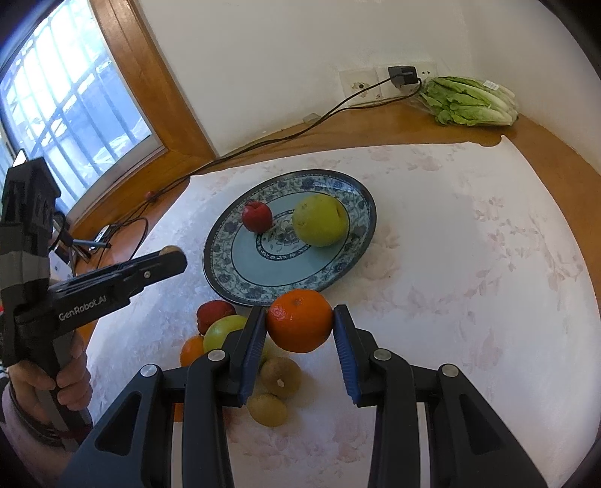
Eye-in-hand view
The pear located at [319, 221] — depth? Around 17.7 cm.
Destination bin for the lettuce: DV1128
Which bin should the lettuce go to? The lettuce should go to bin DV1128.
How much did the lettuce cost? I can't tell the lettuce's price from the photo.
Now find how far the cloth located at [469, 282] is from the pear located at [319, 221]. Around 12.7 cm.
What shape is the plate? Round
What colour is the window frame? Brown
